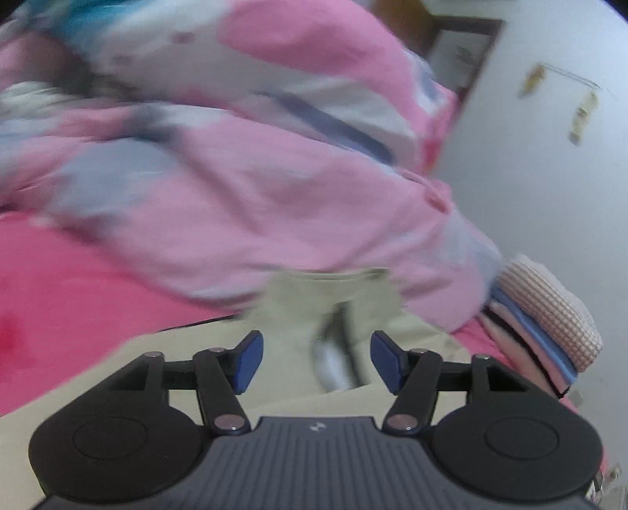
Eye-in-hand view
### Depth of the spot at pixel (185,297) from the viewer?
23.5 centimetres

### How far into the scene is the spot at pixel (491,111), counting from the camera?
139.5 centimetres

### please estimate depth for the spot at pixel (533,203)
116.8 centimetres

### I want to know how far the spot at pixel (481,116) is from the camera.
146.6 centimetres

